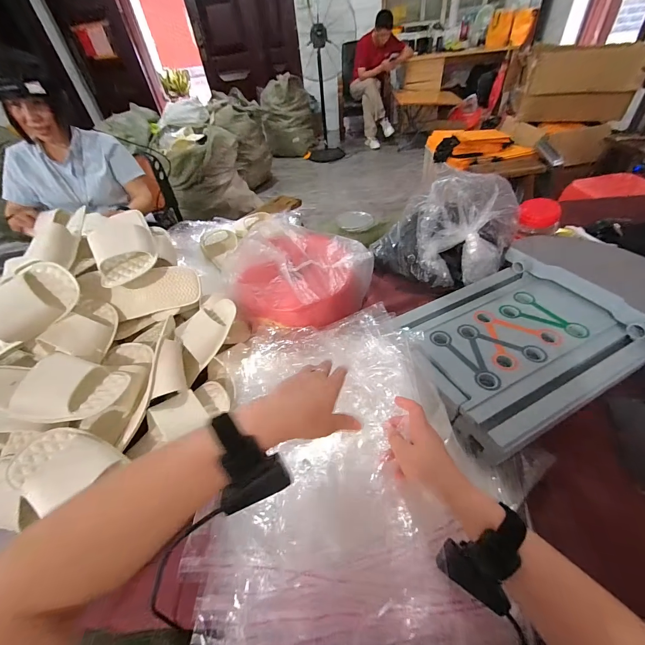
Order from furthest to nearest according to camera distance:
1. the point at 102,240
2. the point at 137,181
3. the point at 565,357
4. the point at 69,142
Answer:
the point at 137,181 > the point at 69,142 > the point at 102,240 > the point at 565,357

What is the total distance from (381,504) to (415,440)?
0.317ft

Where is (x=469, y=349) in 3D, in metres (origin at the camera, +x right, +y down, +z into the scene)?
(0.264, 0.048, 0.562)

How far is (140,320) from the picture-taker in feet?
2.17

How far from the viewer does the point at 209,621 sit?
366 mm

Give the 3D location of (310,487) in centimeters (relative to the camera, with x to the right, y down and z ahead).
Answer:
(-1.7, 22.8, 43.1)

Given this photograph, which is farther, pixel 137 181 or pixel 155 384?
pixel 137 181

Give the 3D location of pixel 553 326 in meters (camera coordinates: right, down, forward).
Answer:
(0.438, 0.008, 0.592)

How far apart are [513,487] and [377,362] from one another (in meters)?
0.26

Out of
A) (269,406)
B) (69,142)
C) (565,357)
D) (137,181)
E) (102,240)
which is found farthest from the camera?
(137,181)

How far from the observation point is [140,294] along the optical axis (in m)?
0.65

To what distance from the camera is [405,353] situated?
1.782 ft

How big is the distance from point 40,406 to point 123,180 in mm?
1078

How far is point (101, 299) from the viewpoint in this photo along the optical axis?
64.3cm

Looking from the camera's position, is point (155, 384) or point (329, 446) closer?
point (329, 446)

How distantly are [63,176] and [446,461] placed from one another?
159.0cm

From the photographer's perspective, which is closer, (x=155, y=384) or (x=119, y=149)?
(x=155, y=384)

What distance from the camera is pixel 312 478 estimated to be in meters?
0.44

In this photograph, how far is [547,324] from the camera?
59.8 cm

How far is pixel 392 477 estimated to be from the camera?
0.42 m

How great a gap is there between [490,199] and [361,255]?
0.30m

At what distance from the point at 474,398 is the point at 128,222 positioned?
809 millimetres

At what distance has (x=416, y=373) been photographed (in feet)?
1.72
